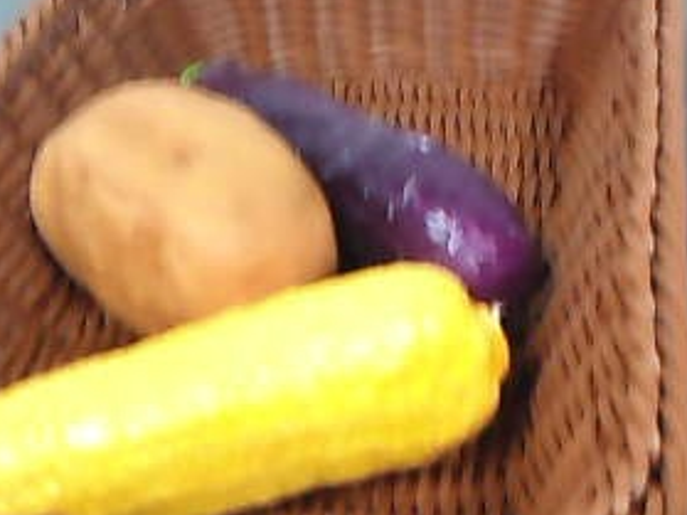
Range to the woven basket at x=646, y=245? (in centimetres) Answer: 22.7
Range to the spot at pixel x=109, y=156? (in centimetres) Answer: 26.8
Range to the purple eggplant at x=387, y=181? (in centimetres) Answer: 27.7
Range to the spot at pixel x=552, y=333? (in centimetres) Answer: 26.4
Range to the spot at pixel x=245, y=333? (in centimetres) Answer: 23.9
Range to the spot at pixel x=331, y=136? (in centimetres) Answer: 29.7
